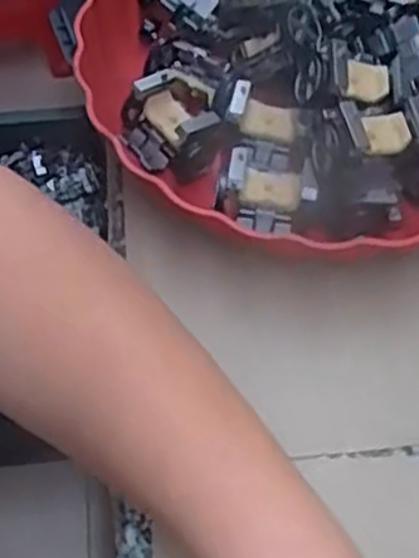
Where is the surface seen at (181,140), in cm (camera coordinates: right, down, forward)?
(-1.4, -6.9, 41.3)

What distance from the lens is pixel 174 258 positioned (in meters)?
0.409

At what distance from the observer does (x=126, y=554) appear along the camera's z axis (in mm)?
339

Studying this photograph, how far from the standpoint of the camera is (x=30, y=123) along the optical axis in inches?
45.45

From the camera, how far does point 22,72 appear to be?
59.32 inches

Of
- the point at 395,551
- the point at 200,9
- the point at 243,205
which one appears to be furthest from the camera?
the point at 200,9

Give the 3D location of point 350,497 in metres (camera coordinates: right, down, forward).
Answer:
(0.060, 0.092, 0.355)

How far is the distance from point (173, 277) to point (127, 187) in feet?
0.181

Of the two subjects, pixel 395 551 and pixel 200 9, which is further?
pixel 200 9

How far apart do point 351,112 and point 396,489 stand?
165 mm

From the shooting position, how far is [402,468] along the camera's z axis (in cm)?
36.0

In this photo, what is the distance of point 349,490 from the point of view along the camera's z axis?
0.356 m

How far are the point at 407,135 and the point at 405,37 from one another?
5.6 cm

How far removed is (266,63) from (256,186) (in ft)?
0.261

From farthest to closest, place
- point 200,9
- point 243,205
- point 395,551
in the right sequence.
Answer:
1. point 200,9
2. point 243,205
3. point 395,551

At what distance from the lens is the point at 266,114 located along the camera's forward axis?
0.428 metres

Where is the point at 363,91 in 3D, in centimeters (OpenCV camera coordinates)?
(7.5, -9.2, 41.1)

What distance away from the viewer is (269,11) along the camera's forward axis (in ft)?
1.447

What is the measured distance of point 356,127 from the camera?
367 millimetres

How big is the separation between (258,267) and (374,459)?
103mm

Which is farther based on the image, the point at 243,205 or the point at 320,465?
the point at 243,205

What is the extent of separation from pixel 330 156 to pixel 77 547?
77.2 cm
